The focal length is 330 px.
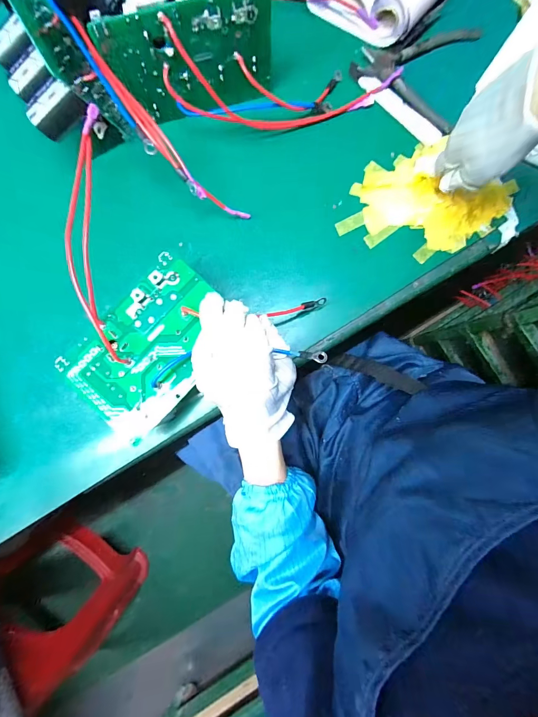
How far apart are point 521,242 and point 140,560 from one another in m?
1.421

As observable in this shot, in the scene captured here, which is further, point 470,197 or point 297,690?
point 470,197

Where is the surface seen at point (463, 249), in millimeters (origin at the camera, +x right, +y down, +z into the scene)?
(223, -125, 371)

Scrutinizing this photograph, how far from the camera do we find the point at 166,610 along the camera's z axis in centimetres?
120.8

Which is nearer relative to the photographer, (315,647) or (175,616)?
(315,647)

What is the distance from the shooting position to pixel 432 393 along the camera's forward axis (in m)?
0.353

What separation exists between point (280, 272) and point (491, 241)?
0.246 metres

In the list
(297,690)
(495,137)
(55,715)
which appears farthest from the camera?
(55,715)

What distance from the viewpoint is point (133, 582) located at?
101.4 cm

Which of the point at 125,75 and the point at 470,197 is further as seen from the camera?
the point at 470,197

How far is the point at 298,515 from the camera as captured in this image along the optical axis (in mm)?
337

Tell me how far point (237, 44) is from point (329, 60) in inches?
4.95

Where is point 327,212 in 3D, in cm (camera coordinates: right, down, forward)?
(6.8, -16.8, 37.5)

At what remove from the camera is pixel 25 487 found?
370 millimetres

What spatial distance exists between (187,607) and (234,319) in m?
1.366

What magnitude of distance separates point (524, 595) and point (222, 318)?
25.6 cm

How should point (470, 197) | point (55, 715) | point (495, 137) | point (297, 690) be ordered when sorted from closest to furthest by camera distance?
point (495, 137)
point (297, 690)
point (470, 197)
point (55, 715)

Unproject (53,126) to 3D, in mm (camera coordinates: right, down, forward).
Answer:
(-205, -221, 310)

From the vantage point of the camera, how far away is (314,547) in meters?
0.357

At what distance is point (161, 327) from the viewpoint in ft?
1.008

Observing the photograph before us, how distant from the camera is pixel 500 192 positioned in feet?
1.221

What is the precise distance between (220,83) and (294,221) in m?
0.159

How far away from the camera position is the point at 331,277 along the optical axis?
0.373m
